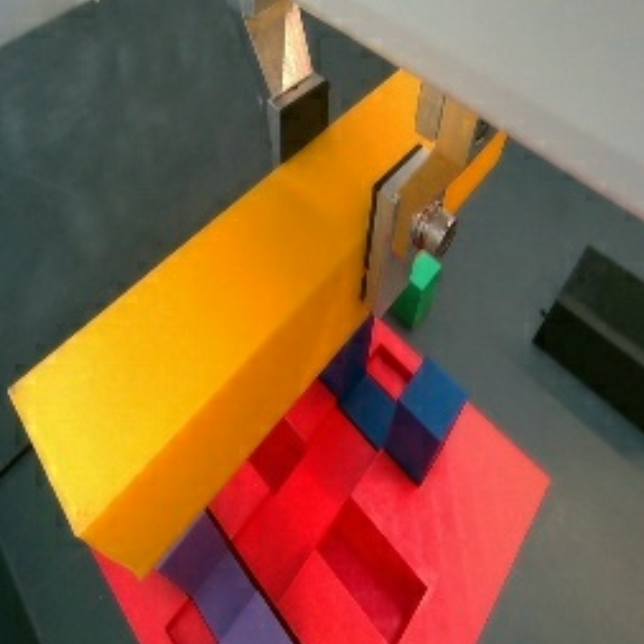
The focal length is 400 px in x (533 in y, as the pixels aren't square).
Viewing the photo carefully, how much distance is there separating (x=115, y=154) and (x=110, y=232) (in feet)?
0.177

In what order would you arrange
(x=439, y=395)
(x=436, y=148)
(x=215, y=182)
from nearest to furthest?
1. (x=436, y=148)
2. (x=439, y=395)
3. (x=215, y=182)

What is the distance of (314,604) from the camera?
0.234 meters

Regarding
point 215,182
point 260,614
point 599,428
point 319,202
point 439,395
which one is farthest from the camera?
point 215,182

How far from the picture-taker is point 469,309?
1.301 ft

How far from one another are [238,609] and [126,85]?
0.343 meters

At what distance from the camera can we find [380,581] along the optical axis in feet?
0.920

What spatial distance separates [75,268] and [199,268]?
0.293m

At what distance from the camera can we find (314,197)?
0.128 metres

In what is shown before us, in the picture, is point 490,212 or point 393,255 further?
point 490,212

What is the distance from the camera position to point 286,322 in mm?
106

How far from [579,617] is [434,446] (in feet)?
0.532

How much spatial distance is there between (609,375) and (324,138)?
321mm

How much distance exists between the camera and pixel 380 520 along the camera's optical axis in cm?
25.5

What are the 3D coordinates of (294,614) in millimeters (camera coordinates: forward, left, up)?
(231, 16, -129)

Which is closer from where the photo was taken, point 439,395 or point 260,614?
point 260,614

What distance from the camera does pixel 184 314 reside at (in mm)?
103

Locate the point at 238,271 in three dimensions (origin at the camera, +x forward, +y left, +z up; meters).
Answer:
(0.111, 0.023, 0.011)

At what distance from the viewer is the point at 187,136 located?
1.280 feet

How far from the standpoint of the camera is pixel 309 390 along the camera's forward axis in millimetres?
297

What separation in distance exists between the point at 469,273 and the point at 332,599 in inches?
11.19

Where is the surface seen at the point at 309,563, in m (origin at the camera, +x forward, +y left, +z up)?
(0.244, 0.008, -0.112)

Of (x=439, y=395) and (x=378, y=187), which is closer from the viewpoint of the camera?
(x=378, y=187)
